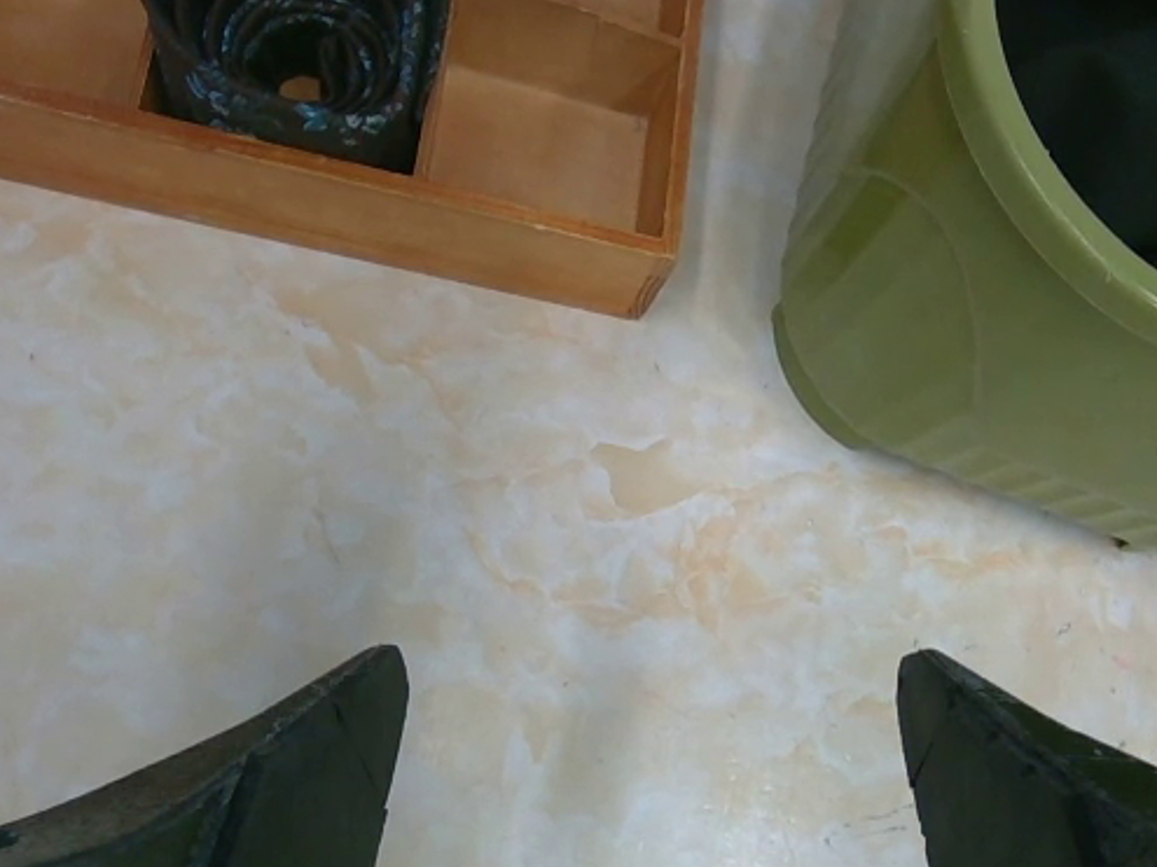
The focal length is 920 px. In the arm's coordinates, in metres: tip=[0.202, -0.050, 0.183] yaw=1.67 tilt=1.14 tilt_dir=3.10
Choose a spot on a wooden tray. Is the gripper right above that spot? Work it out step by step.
Wooden tray: at (580, 111)
Going straight down, the gripper lands at: (517, 733)
Gap right in the picture ≈ 0.015 m
Gap up in the picture ≈ 0.243 m
Picture right, in the arm's axes = (cos(yaw), sin(yaw)) = (cos(1.67), sin(1.67)) = (-0.099, 0.995)
Picture up, in the arm's axes = (-sin(yaw), cos(yaw)) = (-0.995, -0.099)
Move = gap right × picture right + gap up × picture up = 0.015 × (-0.099, 0.995) + 0.243 × (-0.995, -0.099) = (-0.243, -0.009) m
Goal = tip + move = (0.202, -0.050) + (-0.243, -0.009) = (-0.041, -0.059) m
Distance to move = √((-0.243)² + (-0.009)²) = 0.243 m
Lined up (within 0.02 m)? 0.243 ≥ 0.02, so no
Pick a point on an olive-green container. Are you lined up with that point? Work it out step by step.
Olive-green container: at (971, 333)
Going straight down, the gripper lands at: (517, 733)
Gap right in the picture ≈ 0.110 m
Gap up in the picture ≈ 0.107 m
Picture right, in the arm's axes = (cos(yaw), sin(yaw)) = (cos(1.67), sin(1.67)) = (-0.099, 0.995)
Picture up, in the arm's axes = (-sin(yaw), cos(yaw)) = (-0.995, -0.099)
Move = gap right × picture right + gap up × picture up = 0.110 × (-0.099, 0.995) + 0.107 × (-0.995, -0.099) = (-0.117, 0.099) m
Goal = tip + move = (0.202, -0.050) + (-0.117, 0.099) = (0.085, 0.049) m
Distance to move = √((-0.117)² + 0.099²) = 0.153 m
Lined up (within 0.02 m)? 0.153 ≥ 0.02, so no
